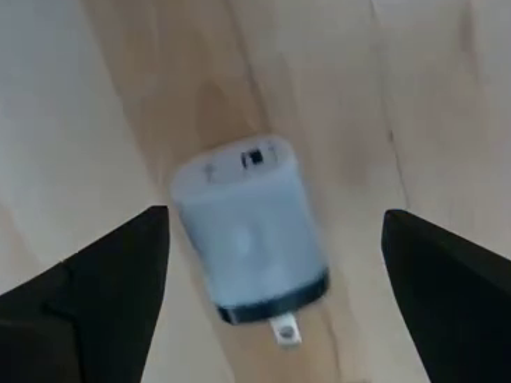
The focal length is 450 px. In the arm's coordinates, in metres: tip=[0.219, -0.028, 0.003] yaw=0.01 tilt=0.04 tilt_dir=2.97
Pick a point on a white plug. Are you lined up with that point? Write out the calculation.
White plug: at (249, 232)
Going straight down, the gripper lands at: (278, 225)
Error right in the image ~ -0.007 m
Error up in the image ~ 0.005 m
Image right, in the arm's axes = (cos(yaw), sin(yaw)) = (cos(0.01), sin(0.01)) = (1.000, 0.010)
Image up, in the arm's axes = (-sin(yaw), cos(yaw)) = (-0.010, 1.000)
Move = error right * image right + error up * image up = -0.007 * (1.000, 0.010) + 0.005 * (-0.010, 1.000) = (-0.007, 0.005) m
Target = tip + move = (0.219, -0.028) + (-0.007, 0.005) = (0.212, -0.023) m
Length of the move = sqrt((-0.007)**2 + 0.005**2) = 0.009 m
Lined up (within 0.02 m)? 0.009 < 0.02, so yes
